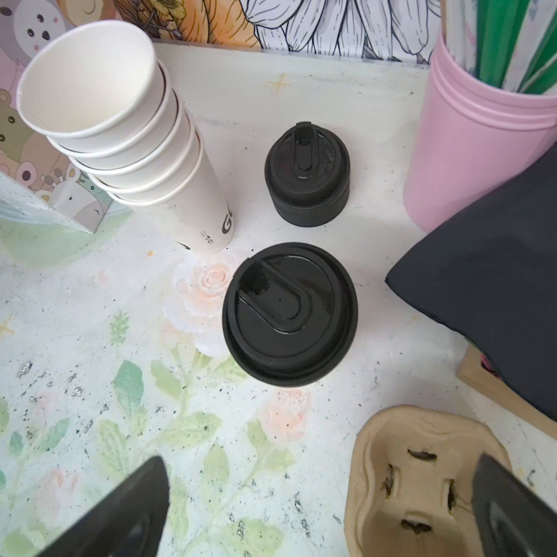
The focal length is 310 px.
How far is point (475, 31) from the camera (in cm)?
16.6
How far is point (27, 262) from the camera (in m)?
0.370
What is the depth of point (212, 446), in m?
0.284
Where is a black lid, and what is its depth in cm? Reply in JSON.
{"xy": [289, 304], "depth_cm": 18.8}
